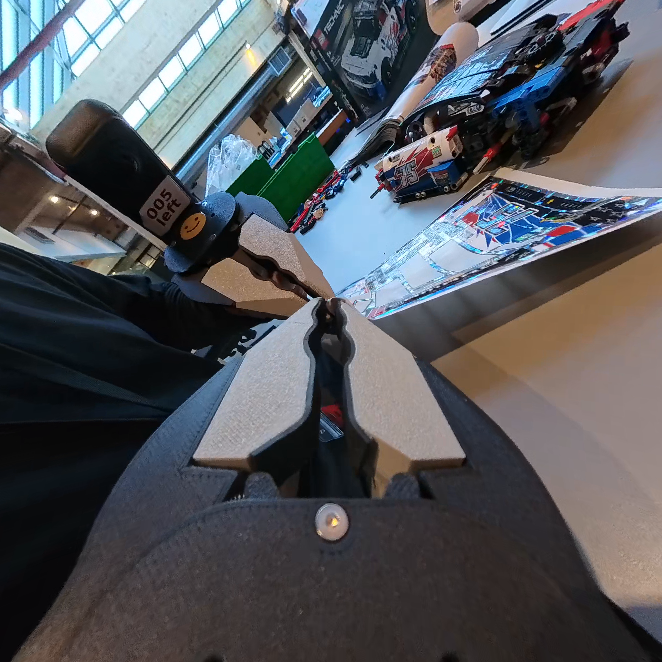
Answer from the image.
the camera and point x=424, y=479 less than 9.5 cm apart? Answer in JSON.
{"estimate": true}
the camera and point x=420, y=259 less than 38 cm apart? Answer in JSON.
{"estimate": true}
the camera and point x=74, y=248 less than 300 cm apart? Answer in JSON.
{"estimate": false}
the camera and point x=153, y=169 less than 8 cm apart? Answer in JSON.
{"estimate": false}
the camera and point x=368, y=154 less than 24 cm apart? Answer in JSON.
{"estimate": false}
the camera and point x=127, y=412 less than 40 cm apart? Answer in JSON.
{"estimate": true}
